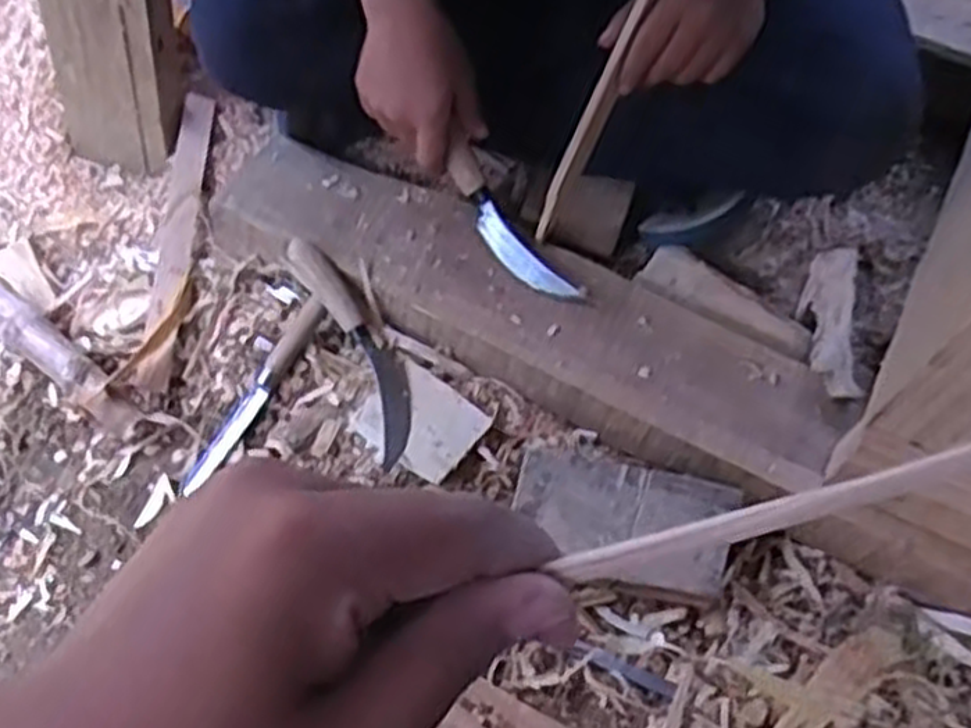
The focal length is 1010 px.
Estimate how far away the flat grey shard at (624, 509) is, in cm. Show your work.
Edge pixels: (513, 497), (729, 551)
True span ≈ 17.1 cm
Apparent span = √((729 - 513)² + (551 - 497)²) = 223 px
Depth = focal length · true span / apparent span = 1010 · 17.1 / 223 = 77.4 cm
